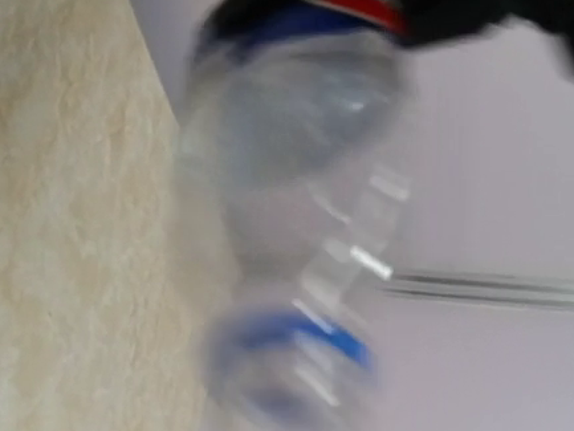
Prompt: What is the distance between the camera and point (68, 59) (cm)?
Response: 52.3

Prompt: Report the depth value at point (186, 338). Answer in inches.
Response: 31.1

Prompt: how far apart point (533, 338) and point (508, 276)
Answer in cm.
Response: 9.1

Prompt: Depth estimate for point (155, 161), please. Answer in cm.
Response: 68.6

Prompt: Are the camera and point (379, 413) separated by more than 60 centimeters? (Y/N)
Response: Y

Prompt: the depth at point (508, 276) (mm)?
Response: 894

